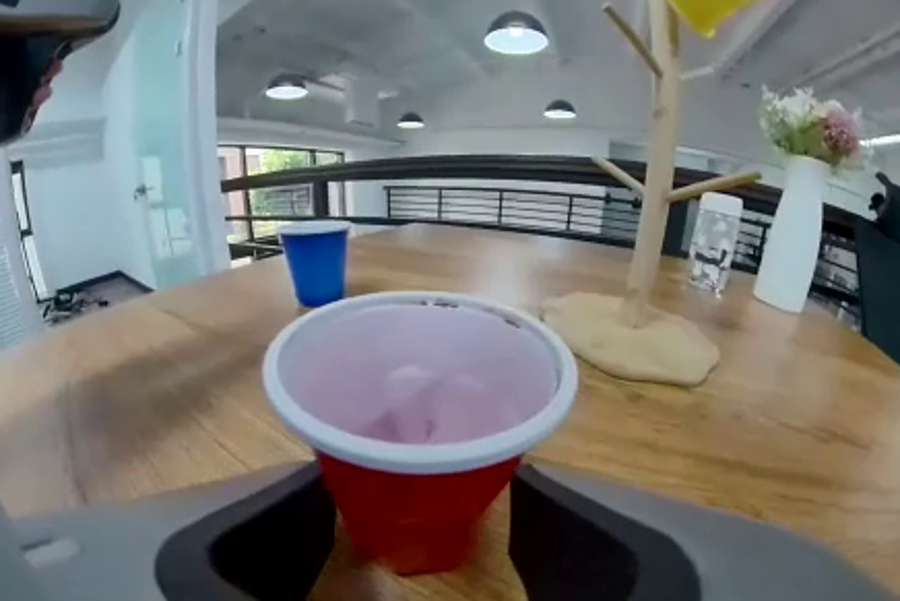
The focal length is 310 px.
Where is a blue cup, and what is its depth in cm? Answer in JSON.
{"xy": [314, 244], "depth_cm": 26.1}
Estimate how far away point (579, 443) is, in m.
0.14
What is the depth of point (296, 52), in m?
3.74
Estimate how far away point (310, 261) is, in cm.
26.8
